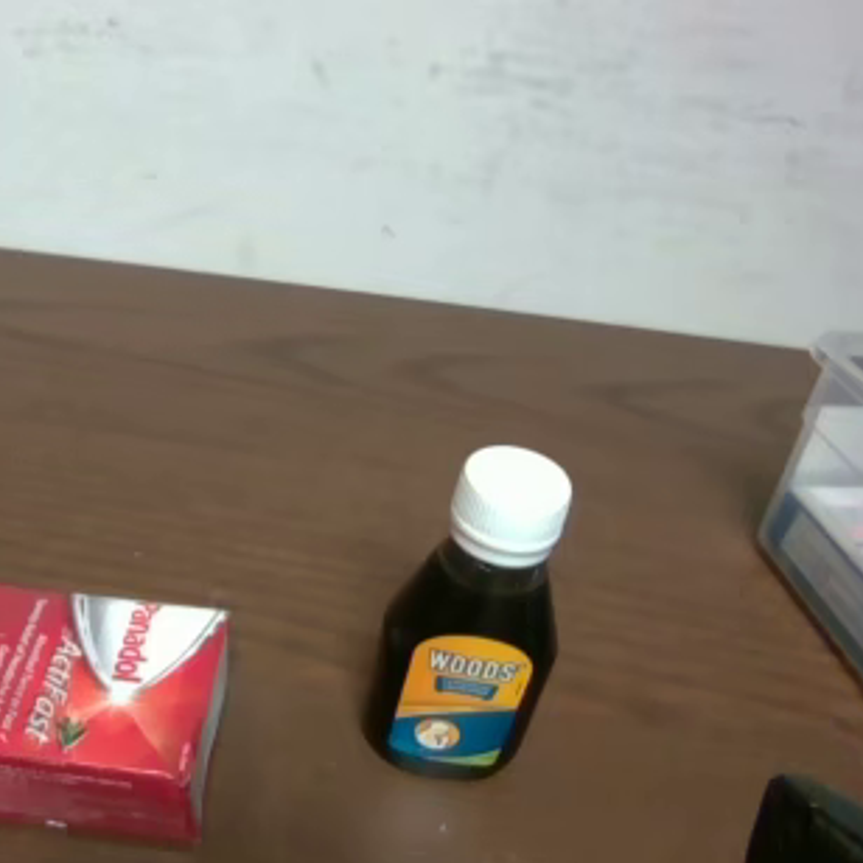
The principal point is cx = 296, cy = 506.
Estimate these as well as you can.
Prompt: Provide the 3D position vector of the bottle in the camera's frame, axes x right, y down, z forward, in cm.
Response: (4.9, 3.9, 26.2)

